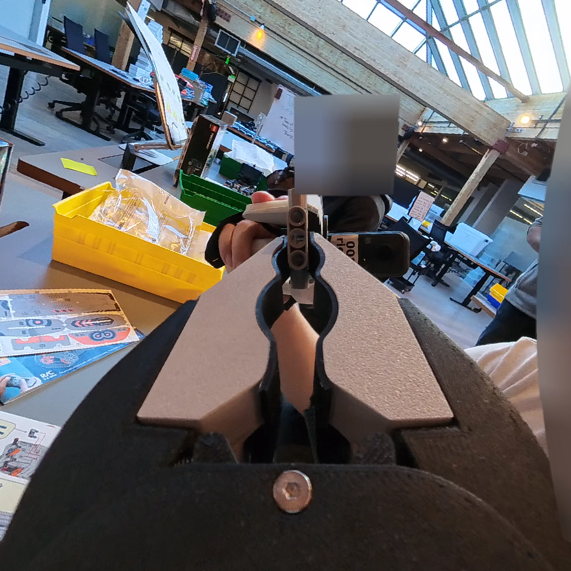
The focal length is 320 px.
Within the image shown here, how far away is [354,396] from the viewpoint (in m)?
0.069

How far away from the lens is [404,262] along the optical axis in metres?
0.305

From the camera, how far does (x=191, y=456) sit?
0.063m

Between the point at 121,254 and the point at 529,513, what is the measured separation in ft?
2.021

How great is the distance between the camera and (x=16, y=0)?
4797mm

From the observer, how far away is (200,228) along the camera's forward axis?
2.428 ft

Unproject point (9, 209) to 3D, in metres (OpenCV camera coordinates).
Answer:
(-0.526, -0.151, 0.642)

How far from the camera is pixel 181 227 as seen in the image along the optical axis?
712 mm

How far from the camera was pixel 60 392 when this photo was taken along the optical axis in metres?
0.389

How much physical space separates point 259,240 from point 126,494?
22.9 centimetres

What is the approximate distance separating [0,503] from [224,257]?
271mm

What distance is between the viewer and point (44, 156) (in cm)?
87.2

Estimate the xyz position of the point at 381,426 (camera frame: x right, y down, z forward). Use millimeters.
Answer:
(19, 27, 65)

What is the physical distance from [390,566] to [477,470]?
23mm

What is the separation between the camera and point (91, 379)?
0.421 m

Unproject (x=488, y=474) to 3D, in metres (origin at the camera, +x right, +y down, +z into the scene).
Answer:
(0.035, 0.032, 0.056)

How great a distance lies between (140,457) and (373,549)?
0.137 feet
